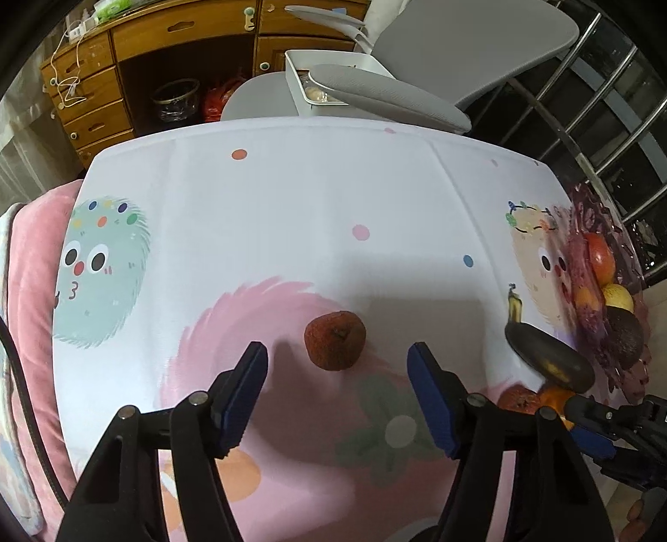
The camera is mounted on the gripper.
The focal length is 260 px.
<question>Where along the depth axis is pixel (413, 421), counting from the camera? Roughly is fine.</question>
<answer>Close to 5in.</answer>
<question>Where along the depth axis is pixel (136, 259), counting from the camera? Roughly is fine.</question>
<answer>Close to 5in.</answer>
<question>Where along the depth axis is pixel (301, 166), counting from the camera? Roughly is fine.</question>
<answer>Close to 8in.</answer>
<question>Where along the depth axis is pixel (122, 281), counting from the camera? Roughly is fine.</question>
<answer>Close to 5in.</answer>
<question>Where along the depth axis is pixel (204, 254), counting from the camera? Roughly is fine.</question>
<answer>Close to 6in.</answer>
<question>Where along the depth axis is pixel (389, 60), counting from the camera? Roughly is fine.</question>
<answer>Close to 20in.</answer>
